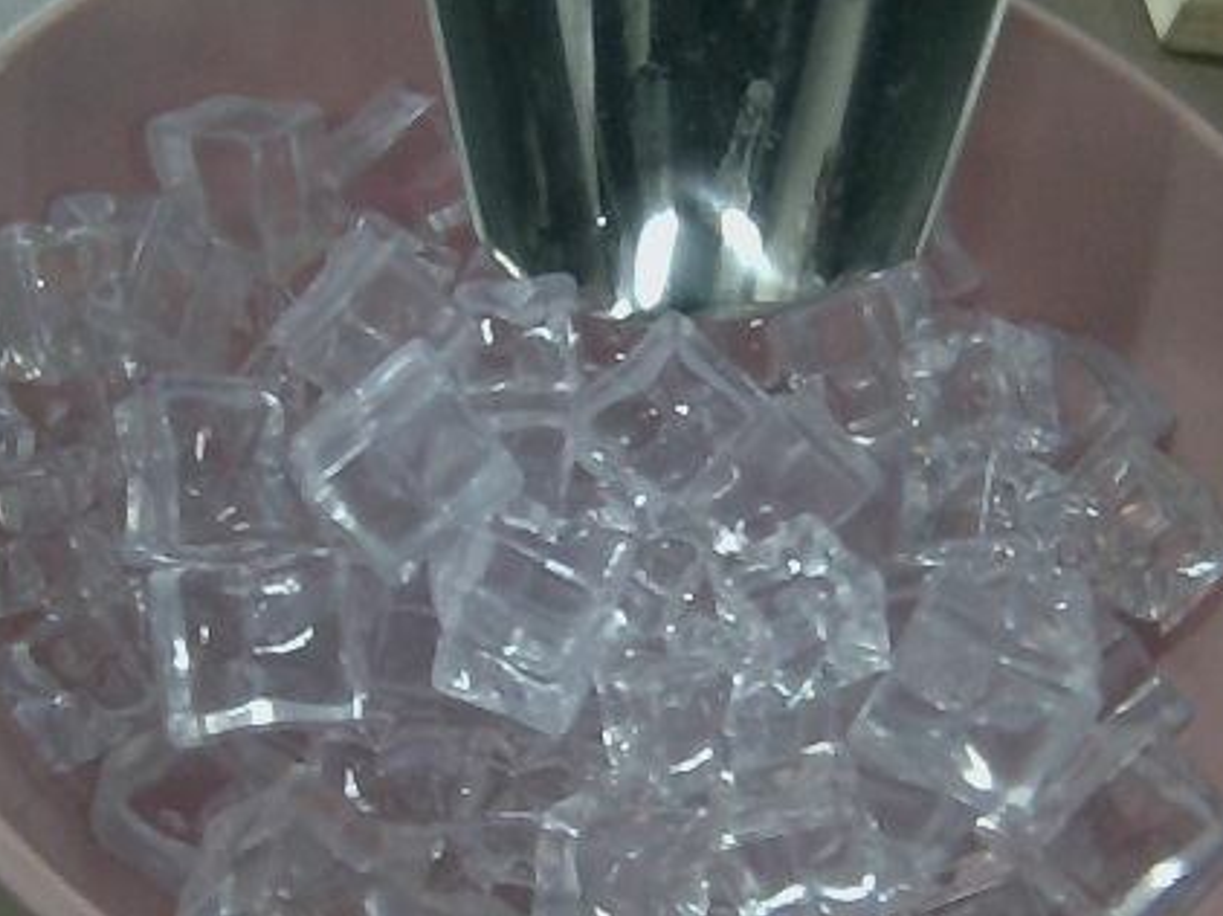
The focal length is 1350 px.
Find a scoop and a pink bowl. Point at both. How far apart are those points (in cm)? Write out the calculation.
Scoop: at (711, 94), depth ≈ 14.2 cm
Pink bowl: at (1117, 224), depth ≈ 21.9 cm
Offset across the image ≈ 7.7 cm
Depth offset = 21.9 - 14.2 = 7.7 cm
Distance = √(offset across the image² + depth offset²) = √(7.7² + 7.7²) = 10.9 cm
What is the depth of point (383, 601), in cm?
18.6
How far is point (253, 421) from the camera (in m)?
0.197
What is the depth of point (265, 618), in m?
0.181
